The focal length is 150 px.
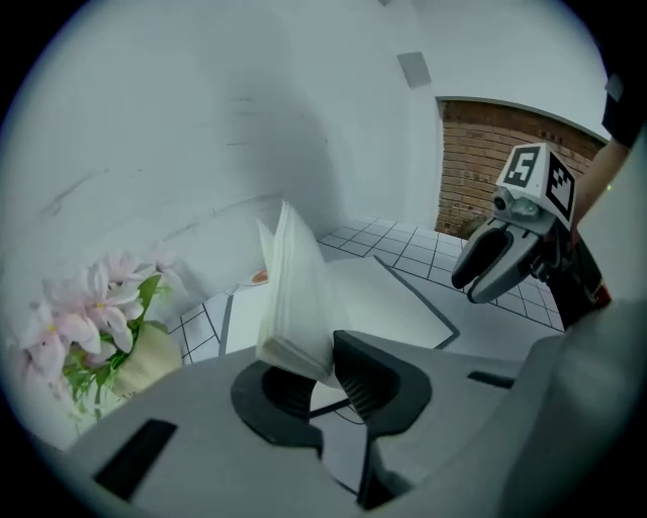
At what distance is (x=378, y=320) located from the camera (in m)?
0.195

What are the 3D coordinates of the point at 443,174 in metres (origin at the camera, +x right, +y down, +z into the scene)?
(0.903, -0.633, 0.904)

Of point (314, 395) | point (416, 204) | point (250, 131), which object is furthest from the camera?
point (416, 204)

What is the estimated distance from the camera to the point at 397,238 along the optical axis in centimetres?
38.9

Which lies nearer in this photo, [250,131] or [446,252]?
[250,131]

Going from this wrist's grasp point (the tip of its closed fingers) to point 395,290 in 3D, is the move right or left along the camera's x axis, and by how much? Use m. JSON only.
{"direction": "right", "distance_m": 0.110}

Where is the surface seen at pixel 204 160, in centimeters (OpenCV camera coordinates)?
(-20.5, -16.6, 19.4)

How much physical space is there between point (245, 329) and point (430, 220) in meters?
1.277

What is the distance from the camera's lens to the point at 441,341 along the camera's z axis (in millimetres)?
153

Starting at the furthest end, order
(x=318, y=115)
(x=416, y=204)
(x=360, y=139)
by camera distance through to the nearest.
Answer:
1. (x=416, y=204)
2. (x=360, y=139)
3. (x=318, y=115)

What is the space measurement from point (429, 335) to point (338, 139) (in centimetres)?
50.7

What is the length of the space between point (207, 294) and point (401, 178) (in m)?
1.007

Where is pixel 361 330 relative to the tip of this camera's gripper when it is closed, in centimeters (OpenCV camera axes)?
(4.0, 4.2, 7.6)

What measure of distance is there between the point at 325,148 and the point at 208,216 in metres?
0.330

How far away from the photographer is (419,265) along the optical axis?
0.285 metres

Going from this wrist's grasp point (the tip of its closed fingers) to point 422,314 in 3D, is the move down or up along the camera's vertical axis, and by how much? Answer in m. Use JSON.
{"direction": "down", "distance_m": 0.029}

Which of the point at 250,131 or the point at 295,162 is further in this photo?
the point at 295,162

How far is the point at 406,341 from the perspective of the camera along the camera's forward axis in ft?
0.534

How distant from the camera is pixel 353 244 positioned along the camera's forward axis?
14.97 inches

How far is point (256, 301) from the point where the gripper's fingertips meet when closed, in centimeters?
18.9

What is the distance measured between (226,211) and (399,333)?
34.5cm

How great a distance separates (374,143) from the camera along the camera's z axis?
0.503 metres

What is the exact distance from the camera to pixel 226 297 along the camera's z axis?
0.259 m

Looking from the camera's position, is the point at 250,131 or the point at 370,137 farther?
the point at 370,137

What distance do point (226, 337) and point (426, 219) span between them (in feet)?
4.181

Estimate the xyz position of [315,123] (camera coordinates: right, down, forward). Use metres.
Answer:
(-0.022, -0.341, 0.315)

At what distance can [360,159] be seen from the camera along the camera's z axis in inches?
18.62
